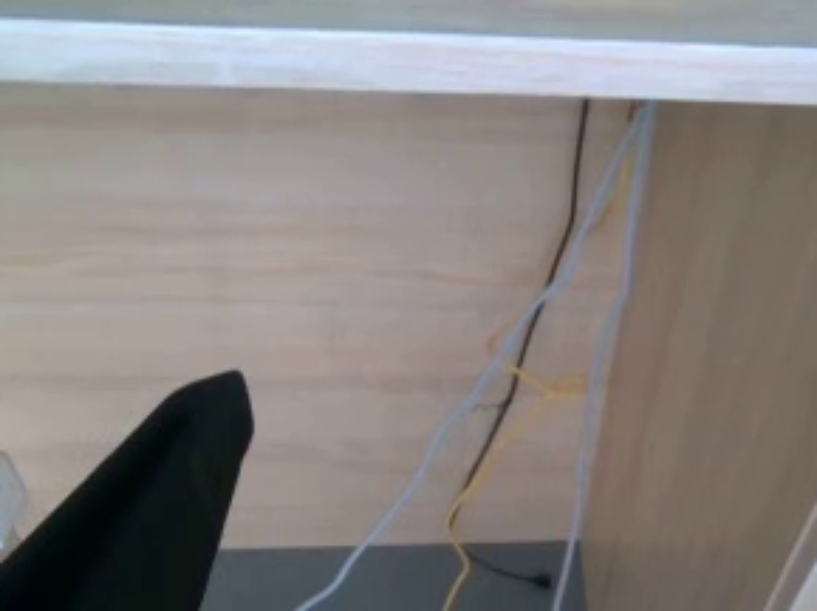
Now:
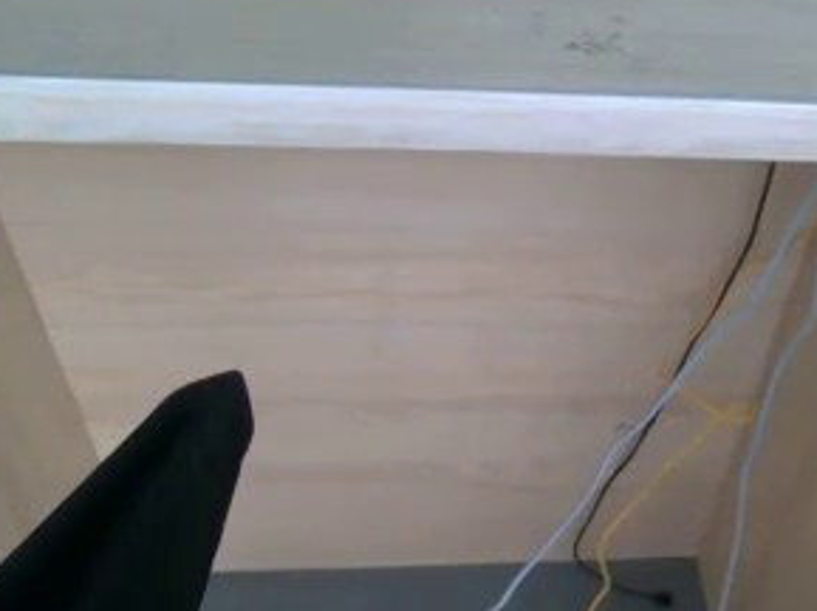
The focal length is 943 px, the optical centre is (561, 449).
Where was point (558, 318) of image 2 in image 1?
[394, 294]
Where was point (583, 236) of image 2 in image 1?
[406, 210]
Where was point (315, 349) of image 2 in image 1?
[155, 325]
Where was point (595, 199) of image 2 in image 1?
[411, 172]
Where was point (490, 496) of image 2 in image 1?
[357, 476]
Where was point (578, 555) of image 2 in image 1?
[456, 537]
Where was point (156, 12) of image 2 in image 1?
out of view
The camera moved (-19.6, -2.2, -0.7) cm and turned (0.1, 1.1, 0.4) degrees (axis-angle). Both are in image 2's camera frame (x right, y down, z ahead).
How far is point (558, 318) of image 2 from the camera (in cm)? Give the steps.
In image 1: (394, 294)
Lens distortion: small
Corrected for the turn = (394, 294) rotated by (-0.1, -1.1, -0.4) degrees = (374, 296)
Disparity in x = 374 - 558 = -184 px
Pixels from centre = 374 - 561 = -187 px
Depth = (focal length * move right - pixels from centre * move ahead) / disparity = (943 * (-19.6) - (-187) * (-0.7)) / (-184) = (-18482.8 - 130.9) / (-184) = -18613.7 / (-184) = 101.2 cm
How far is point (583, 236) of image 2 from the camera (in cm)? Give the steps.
In image 1: (406, 210)
Lens distortion: small
Corrected for the turn = (406, 210) rotated by (-0.1, -1.1, -0.4) degrees = (386, 212)
Disparity in x = 386 - 583 = -197 px
Pixels from centre = 386 - 561 = -175 px
Depth = (focal length * move right - pixels from centre * move ahead) / disparity = (943 * (-19.6) - (-175) * (-0.7)) / (-197) = (-18482.8 - 122.5) / (-197) = -18605.3 / (-197) = 94.4 cm
